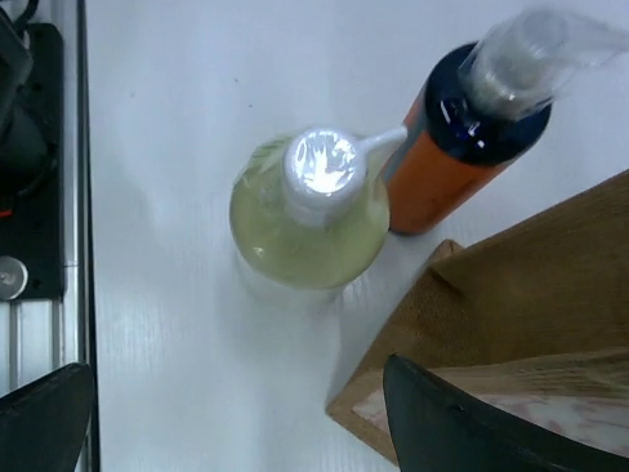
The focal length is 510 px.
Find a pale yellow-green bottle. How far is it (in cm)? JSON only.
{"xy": [308, 204], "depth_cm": 18.1}
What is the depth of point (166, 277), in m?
0.34
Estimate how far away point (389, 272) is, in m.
0.34
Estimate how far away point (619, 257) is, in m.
0.17
